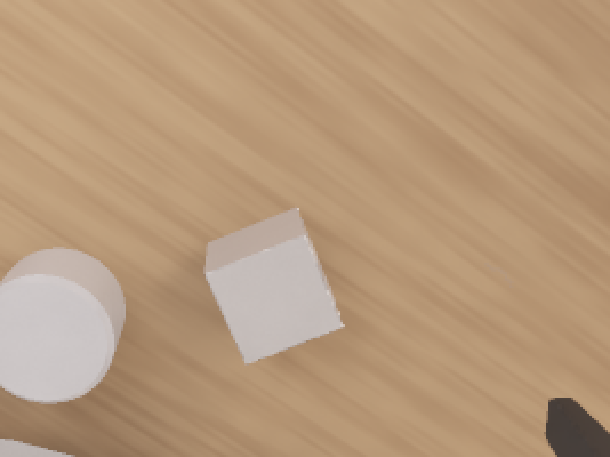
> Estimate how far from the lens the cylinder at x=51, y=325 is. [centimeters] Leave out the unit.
16.2
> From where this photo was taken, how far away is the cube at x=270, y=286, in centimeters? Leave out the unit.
16.2
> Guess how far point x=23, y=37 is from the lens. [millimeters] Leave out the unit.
165
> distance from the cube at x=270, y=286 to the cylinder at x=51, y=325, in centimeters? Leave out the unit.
4.6
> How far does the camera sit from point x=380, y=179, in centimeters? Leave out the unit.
18.1
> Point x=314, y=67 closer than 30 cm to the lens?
Yes
